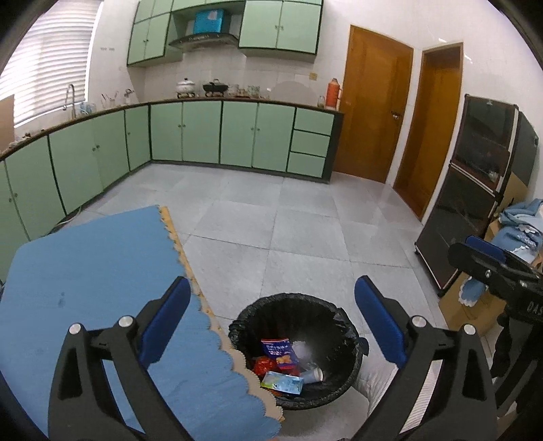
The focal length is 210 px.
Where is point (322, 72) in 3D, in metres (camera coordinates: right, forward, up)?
(0.569, 1.921, 1.752)

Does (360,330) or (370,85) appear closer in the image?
(360,330)

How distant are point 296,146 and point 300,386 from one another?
76.20 inches

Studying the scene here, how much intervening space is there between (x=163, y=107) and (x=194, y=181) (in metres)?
1.012

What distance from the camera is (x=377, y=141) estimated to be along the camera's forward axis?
7.521 feet

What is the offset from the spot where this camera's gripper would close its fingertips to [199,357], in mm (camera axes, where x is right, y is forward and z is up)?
(-95, 83, -137)

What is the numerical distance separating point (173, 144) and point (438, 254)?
265.6 centimetres

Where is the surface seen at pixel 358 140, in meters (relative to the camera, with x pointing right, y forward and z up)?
(1.061, 2.329, 1.029)

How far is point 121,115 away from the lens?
141.9 centimetres

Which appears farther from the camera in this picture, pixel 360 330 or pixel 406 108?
pixel 406 108

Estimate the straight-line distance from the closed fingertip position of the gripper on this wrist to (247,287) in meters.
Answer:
0.863

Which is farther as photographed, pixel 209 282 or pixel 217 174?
pixel 217 174

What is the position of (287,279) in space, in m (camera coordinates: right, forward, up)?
(0.068, 1.022, -0.282)

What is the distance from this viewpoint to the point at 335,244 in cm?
130.6

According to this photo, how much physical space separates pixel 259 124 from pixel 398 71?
193.5cm

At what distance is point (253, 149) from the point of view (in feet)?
6.610

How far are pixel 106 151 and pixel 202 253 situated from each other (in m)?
1.436

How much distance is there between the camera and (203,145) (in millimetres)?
2034

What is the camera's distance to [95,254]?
31.5cm

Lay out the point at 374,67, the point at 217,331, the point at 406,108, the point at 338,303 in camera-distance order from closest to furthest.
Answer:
the point at 217,331 < the point at 338,303 < the point at 374,67 < the point at 406,108

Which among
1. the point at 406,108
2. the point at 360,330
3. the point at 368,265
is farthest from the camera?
the point at 406,108

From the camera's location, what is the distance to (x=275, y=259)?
1.129m

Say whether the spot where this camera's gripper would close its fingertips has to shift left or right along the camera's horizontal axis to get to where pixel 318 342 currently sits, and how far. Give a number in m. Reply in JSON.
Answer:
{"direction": "right", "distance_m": 0.144}

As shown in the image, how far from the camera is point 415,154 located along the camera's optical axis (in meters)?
2.097

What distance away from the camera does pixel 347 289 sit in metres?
0.993

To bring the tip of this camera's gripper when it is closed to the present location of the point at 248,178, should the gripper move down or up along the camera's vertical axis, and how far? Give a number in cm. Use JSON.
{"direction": "up", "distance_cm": 47.4}

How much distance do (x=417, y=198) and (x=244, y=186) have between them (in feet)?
6.454
